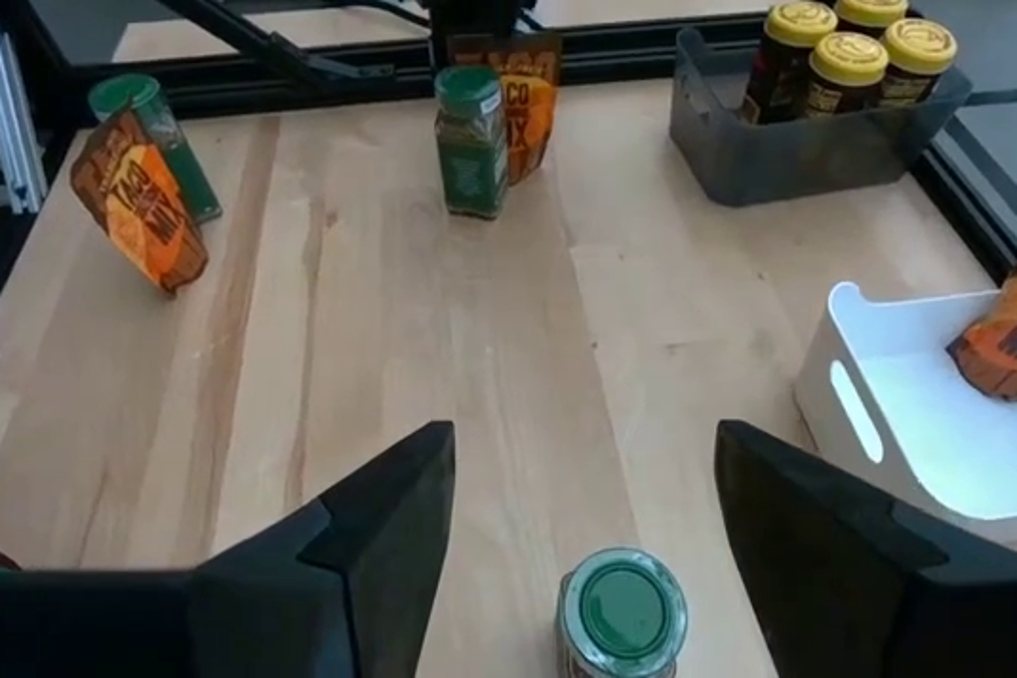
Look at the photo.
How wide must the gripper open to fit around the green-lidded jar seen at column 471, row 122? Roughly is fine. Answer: Approximately 5 cm
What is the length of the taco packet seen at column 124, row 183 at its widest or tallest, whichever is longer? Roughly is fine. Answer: Approximately 11 cm
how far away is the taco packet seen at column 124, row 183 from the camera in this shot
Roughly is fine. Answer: Approximately 39 cm
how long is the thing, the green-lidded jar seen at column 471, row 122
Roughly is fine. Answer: Approximately 11 cm
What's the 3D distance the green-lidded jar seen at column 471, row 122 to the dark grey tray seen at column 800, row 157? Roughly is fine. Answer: Approximately 24 cm
